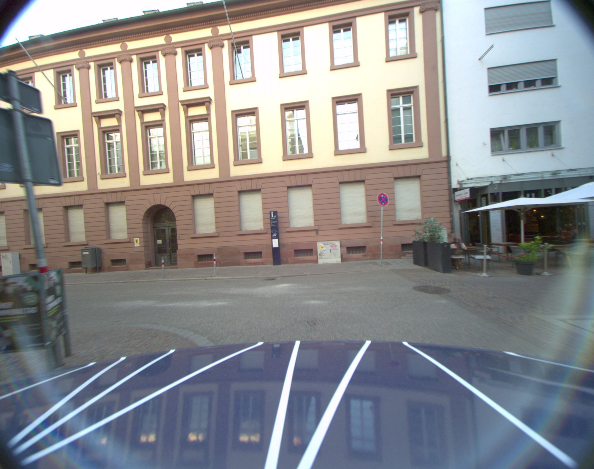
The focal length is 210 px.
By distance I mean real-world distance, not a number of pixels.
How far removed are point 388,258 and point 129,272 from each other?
47.0 feet

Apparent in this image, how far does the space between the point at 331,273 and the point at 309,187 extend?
4.74m

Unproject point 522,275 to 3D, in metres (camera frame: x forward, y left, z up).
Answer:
(6.17, -6.63, -1.15)

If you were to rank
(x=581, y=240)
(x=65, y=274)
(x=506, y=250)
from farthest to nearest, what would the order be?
(x=65, y=274) → (x=581, y=240) → (x=506, y=250)

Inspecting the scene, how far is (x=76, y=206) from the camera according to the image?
1229 cm

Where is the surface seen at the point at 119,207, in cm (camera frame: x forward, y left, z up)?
(1225, 1052, 174)

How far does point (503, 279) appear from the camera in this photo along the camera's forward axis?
6293 millimetres

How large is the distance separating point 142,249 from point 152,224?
5.13 ft

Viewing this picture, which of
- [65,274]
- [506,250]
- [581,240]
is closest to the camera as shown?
[506,250]

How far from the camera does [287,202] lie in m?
10.9

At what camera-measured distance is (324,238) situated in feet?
35.3

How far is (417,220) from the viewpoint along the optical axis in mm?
10455

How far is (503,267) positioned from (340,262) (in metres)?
6.12

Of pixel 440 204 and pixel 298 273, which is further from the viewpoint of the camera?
pixel 440 204

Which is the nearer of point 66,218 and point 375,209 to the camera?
point 375,209

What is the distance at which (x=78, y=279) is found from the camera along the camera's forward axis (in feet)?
36.2

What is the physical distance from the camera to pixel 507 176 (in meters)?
9.79

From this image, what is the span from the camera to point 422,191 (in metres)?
10.2

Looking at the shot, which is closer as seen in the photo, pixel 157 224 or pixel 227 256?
pixel 227 256

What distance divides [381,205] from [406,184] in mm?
3002

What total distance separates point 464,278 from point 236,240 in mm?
9826

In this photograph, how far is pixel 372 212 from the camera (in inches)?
412

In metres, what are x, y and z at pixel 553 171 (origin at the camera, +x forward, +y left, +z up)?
(9.59, -11.72, 2.99)
